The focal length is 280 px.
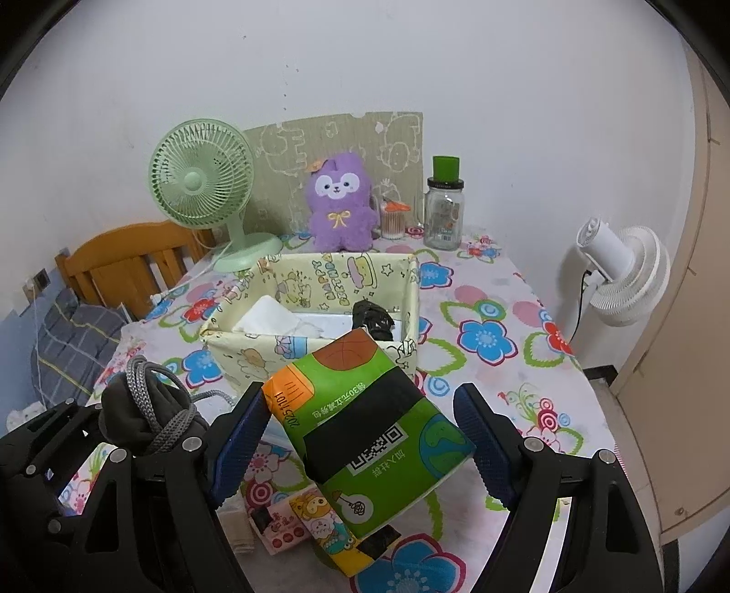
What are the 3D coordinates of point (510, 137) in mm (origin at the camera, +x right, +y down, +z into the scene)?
(341, -403, 490)

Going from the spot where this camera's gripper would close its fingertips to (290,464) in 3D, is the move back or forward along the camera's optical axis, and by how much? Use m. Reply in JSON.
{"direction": "forward", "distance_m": 0.092}

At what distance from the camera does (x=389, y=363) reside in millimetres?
110

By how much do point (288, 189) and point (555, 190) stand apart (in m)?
0.673

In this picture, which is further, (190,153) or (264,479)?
(190,153)

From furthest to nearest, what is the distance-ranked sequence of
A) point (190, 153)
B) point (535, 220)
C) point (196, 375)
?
point (535, 220)
point (190, 153)
point (196, 375)

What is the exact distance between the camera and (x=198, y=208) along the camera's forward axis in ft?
1.348

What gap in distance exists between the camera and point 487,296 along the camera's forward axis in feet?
1.325

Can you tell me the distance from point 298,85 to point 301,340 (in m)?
0.576

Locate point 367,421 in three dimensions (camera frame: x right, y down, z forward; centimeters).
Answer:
(0.2, 3.8, 9.3)

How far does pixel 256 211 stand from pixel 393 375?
66.3cm

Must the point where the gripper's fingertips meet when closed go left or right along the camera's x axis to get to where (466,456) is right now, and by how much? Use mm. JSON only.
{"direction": "right", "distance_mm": 34}

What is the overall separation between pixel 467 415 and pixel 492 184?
641 millimetres

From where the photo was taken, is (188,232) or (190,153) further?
(188,232)

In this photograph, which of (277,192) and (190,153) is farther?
(277,192)

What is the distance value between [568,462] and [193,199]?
549 mm

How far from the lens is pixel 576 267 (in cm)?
66.9

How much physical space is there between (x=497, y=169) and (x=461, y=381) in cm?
52.8

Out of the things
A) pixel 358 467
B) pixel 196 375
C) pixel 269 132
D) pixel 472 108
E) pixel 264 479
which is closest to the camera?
pixel 358 467

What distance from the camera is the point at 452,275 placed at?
0.458 meters

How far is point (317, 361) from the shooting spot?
0.365 feet

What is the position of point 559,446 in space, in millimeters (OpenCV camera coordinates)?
(191, 130, 201)

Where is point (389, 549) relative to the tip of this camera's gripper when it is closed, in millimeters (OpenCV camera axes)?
(19, 143, 26)

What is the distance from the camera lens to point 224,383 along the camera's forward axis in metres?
0.302

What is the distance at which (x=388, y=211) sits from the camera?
1.728 feet

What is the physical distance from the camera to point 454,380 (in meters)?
0.285

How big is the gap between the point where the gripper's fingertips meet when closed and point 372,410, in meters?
0.033
